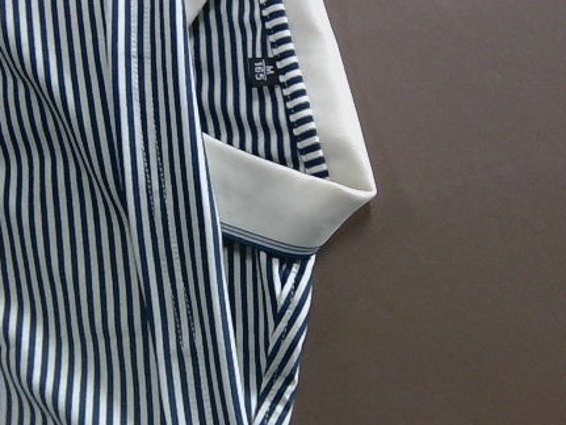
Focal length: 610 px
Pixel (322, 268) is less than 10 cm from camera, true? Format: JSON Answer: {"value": false}
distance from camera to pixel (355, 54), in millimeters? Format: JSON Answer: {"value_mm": 299}
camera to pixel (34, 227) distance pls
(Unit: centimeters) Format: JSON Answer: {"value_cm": 29.3}
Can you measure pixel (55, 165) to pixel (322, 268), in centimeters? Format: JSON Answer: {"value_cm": 14.0}
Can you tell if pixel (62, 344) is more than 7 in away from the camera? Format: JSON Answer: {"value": true}
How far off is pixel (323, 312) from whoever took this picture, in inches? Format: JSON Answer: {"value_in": 11.3}
